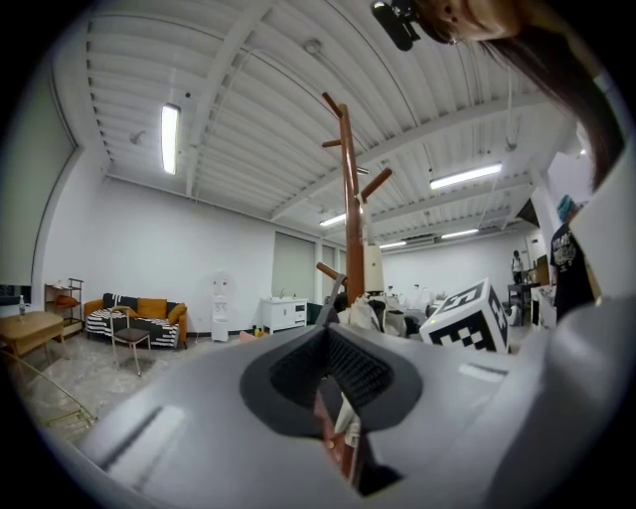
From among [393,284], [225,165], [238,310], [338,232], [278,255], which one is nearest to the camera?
[225,165]

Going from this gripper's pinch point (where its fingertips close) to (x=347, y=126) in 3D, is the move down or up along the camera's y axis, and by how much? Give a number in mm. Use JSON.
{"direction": "up", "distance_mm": 423}

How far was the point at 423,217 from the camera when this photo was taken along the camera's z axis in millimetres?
3360

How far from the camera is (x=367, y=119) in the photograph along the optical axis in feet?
4.160

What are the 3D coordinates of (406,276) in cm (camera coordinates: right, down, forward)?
(298.1, 82.4, 468.2)

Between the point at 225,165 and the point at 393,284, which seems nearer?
the point at 225,165

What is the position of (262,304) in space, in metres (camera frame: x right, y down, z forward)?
(-1.239, 1.126, 3.033)

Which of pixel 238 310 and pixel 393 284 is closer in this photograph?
pixel 238 310

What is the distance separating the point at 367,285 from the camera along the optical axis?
0.239 metres

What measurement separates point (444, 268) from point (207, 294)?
6.346m

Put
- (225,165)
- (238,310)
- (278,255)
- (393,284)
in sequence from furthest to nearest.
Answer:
(393,284)
(278,255)
(238,310)
(225,165)

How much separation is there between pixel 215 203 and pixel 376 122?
303.5cm

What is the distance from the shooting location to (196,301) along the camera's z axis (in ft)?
7.373

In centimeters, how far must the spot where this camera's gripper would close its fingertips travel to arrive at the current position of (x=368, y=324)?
10.2

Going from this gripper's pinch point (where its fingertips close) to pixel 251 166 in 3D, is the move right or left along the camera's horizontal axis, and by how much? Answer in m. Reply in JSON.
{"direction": "left", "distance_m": 1.046}

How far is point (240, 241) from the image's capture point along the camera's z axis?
9.844 ft

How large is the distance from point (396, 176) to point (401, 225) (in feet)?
7.052

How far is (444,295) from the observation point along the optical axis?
3.824 meters

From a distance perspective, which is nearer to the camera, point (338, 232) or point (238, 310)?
point (238, 310)

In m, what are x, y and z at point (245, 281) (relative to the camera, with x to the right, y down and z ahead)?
(-1.561, 0.611, 2.938)

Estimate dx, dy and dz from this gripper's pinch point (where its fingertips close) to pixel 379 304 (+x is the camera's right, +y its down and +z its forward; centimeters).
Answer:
(7.7, 2.1, 9.0)

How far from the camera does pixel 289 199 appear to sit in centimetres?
291.4

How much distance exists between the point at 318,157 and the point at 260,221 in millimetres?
2151

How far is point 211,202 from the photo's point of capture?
8.213 feet

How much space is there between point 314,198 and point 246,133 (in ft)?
5.495

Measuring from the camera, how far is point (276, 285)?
3.464 metres

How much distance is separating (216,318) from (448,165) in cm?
461.7
